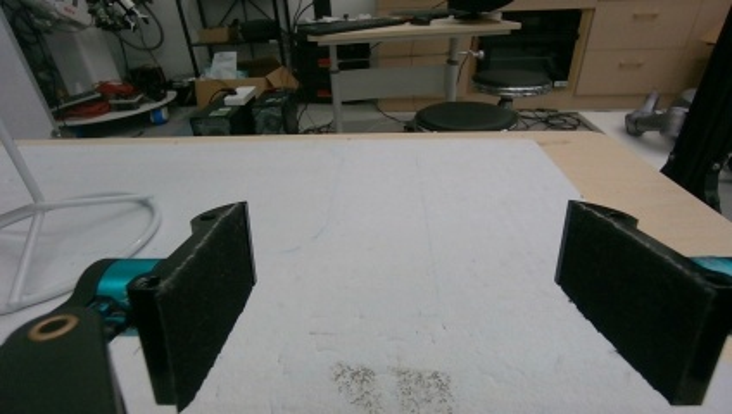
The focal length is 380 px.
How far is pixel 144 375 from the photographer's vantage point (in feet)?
0.552

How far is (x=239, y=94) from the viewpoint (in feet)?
5.695

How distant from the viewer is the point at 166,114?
2796 millimetres

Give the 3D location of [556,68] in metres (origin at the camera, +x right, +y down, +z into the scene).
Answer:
(1.320, -0.957, 2.577)

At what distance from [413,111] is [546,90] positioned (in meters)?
1.283

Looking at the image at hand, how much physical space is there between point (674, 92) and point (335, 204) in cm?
311.5

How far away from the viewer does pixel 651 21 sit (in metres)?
2.310

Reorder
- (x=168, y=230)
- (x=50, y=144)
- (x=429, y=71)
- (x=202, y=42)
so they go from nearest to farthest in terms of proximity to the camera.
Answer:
(x=168, y=230) → (x=50, y=144) → (x=429, y=71) → (x=202, y=42)

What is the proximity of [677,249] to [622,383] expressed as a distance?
0.512 ft

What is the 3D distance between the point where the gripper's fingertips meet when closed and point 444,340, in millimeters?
91

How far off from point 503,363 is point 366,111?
2753 mm

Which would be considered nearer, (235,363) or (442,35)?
(235,363)

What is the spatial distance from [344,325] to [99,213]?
235mm

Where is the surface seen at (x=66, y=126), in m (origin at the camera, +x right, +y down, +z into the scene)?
(-1.863, -0.497, 2.318)

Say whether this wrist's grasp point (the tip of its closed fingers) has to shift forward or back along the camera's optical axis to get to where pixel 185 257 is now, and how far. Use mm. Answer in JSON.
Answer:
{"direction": "back", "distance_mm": 44}

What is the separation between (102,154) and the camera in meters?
0.411

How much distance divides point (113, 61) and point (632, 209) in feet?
11.024

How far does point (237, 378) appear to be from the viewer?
0.541 ft

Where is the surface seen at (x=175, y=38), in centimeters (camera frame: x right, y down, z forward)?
(-152.2, -134.2, 298.0)

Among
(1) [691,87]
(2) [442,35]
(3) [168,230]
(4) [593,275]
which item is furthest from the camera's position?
(1) [691,87]

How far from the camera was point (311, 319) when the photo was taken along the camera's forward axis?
19.3cm

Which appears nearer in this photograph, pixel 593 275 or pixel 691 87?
pixel 593 275

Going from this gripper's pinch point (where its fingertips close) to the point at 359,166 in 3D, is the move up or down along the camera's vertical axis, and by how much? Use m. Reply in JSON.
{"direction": "up", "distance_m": 0.044}

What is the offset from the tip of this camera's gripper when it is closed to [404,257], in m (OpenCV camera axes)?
(0.015, 0.025, 0.120)

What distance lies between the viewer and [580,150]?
0.414 m

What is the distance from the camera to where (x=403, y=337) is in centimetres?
18.1

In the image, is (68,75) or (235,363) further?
(68,75)
